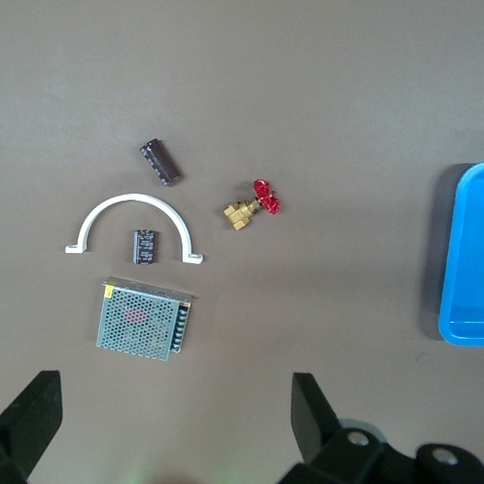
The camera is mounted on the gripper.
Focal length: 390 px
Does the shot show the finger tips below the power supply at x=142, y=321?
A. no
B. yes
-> B
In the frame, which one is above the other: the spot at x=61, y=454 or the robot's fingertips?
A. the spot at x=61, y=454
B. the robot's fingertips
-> B
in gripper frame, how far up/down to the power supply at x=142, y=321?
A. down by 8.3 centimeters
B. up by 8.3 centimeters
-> A
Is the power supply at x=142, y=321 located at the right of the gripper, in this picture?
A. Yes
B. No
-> B
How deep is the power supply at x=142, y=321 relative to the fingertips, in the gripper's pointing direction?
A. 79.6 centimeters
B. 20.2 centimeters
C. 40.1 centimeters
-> C
